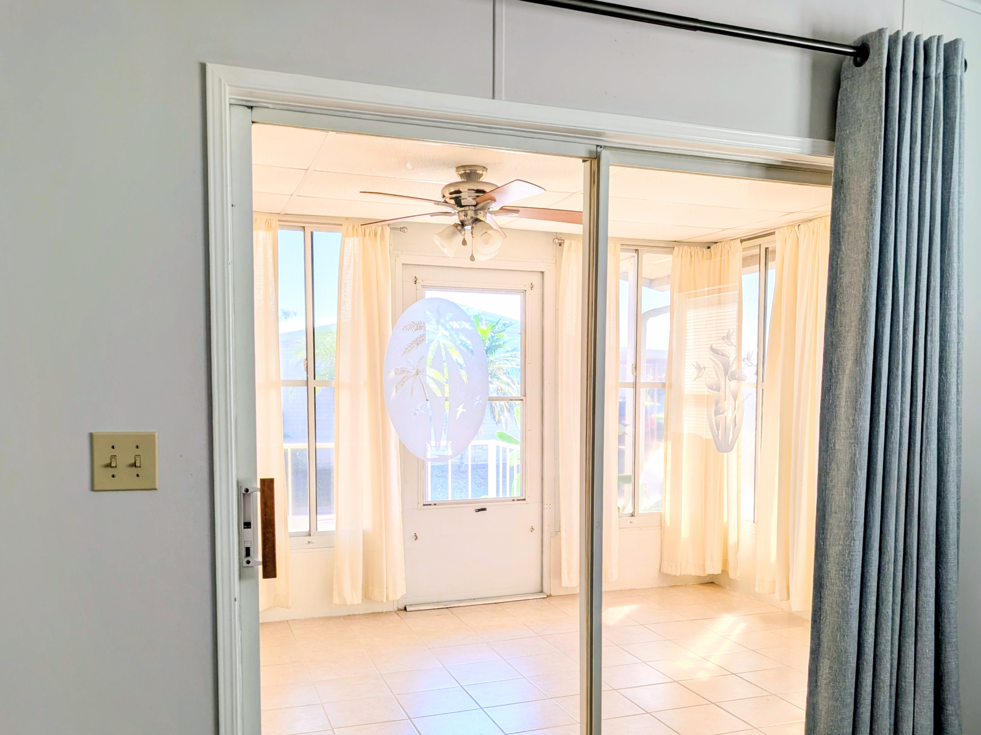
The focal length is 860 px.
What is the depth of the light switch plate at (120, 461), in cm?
179.5
